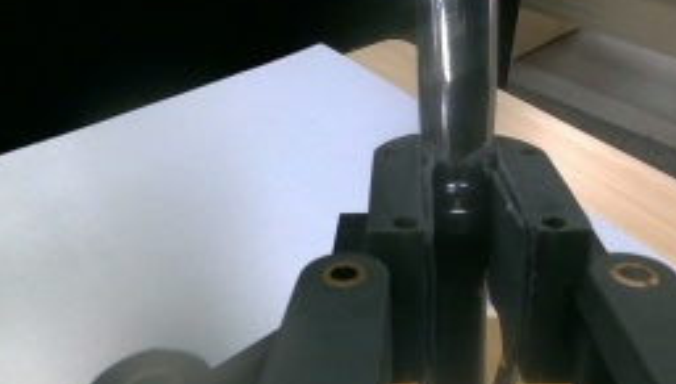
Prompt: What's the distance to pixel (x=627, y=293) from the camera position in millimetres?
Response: Approx. 65 millimeters

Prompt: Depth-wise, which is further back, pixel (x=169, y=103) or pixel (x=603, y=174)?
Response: Pixel (x=169, y=103)

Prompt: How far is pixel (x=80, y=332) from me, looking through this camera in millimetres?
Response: Approx. 364 millimeters

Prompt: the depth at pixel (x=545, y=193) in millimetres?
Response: Approx. 80 millimeters

